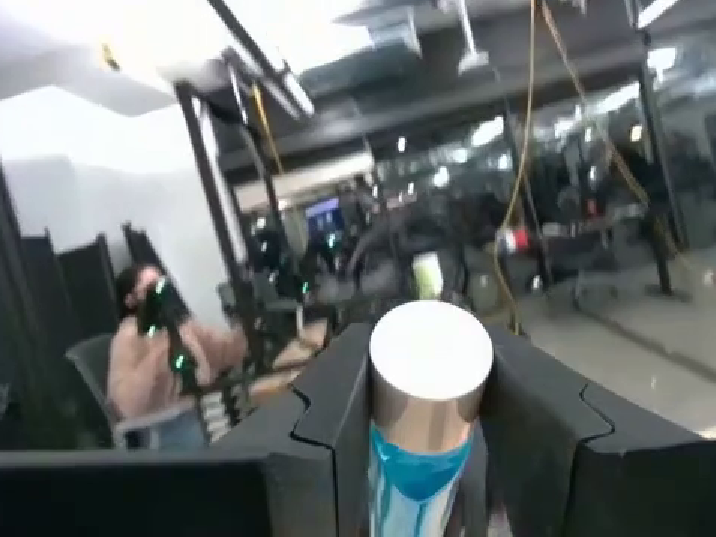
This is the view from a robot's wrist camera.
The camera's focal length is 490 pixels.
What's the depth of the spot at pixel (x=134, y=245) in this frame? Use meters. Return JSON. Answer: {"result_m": 3.914}
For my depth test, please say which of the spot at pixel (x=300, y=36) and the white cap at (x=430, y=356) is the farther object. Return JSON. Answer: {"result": "spot at pixel (x=300, y=36)"}
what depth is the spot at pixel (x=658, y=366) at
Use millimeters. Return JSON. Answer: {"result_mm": 2769}
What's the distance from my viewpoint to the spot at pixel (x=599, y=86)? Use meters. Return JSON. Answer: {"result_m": 4.481}
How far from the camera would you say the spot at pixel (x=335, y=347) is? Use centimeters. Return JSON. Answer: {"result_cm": 9.2}
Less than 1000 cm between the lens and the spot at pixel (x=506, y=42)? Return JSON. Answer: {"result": true}
